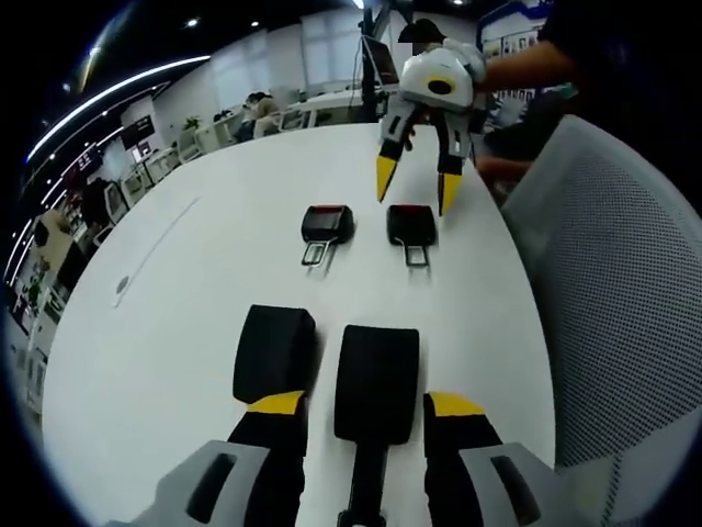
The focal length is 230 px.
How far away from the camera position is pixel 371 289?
0.682 ft

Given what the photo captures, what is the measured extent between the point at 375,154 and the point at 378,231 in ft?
0.777

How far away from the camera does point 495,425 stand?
0.125m

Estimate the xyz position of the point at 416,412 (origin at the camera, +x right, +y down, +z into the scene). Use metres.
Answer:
(0.040, 0.092, 0.140)

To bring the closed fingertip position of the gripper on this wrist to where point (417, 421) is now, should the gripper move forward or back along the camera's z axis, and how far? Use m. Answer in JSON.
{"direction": "forward", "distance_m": 0.021}

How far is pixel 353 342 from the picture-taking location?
0.143m

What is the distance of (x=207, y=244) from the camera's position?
0.270 m

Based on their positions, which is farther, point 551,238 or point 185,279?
point 185,279

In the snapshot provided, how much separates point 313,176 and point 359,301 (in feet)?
0.847

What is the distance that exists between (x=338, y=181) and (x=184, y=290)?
0.266 meters

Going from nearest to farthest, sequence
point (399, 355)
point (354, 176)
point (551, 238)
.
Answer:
point (399, 355) → point (551, 238) → point (354, 176)

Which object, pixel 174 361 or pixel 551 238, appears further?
pixel 551 238

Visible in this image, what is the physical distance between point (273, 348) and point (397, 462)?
116 millimetres

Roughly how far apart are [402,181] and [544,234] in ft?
0.708

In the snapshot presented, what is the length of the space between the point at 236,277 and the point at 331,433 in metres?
0.182

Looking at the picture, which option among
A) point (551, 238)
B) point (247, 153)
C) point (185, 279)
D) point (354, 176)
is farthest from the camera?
point (247, 153)

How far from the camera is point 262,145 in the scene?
1.773ft

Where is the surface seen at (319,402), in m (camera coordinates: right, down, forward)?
(-0.028, 0.088, 0.149)

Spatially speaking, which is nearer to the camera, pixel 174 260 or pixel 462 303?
pixel 462 303

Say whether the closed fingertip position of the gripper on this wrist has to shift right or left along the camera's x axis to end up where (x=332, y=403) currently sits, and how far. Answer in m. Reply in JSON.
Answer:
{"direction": "left", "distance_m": 0.022}

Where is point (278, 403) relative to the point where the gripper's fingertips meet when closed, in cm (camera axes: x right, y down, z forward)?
(-4.0, -0.3, -2.6)

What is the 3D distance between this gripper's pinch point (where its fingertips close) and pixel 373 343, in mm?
33

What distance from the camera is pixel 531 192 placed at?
227 mm

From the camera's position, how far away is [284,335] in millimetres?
151

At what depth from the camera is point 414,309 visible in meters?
0.192

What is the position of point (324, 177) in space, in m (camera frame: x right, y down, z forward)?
(-0.056, -0.166, 0.350)

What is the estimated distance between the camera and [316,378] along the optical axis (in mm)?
161
